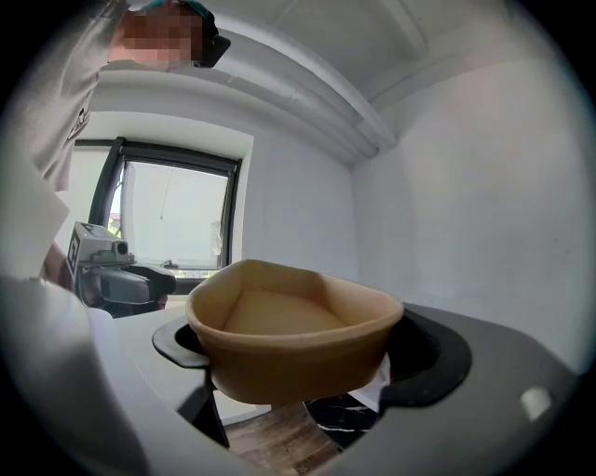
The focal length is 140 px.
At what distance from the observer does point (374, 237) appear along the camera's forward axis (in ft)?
3.664

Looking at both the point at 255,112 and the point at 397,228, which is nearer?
the point at 255,112

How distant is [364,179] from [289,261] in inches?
41.44

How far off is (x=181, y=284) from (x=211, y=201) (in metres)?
0.613

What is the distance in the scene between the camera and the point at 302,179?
93.6 centimetres

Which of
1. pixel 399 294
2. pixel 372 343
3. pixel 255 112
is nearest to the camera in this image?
pixel 372 343

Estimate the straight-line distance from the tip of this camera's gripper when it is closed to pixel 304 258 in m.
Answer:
0.776

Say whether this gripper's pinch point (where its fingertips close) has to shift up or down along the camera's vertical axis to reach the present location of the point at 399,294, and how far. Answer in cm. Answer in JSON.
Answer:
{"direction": "down", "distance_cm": 38.2}

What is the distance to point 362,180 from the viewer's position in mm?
1232

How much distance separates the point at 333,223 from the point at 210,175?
1.008 metres

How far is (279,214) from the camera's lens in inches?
31.47

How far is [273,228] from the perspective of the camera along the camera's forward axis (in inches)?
30.11

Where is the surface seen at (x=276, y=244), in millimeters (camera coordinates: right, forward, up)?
(-128, 767, -41)

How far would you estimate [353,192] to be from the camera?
132.0cm

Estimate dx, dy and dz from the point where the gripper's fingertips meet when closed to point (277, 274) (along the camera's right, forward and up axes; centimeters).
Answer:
(-1.8, 5.5, 0.8)

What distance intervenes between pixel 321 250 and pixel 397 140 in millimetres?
1159

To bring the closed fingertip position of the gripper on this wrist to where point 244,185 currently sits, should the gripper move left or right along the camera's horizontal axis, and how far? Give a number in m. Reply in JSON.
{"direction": "left", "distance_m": 0.292}

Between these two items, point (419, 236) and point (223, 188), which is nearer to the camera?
point (419, 236)

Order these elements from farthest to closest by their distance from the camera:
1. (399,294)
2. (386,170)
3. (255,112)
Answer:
(386,170) > (399,294) > (255,112)

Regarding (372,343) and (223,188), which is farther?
(223,188)

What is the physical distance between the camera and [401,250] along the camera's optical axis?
0.915 meters

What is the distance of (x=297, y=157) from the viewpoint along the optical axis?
936 millimetres

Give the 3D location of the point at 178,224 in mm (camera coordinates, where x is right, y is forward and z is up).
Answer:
(-865, 819, 88)

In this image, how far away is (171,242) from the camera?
0.811m

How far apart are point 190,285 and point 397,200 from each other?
1.556m

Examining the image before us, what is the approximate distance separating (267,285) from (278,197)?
71.2 cm

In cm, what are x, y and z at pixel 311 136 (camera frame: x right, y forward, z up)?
(9.7, 98.0, 80.7)
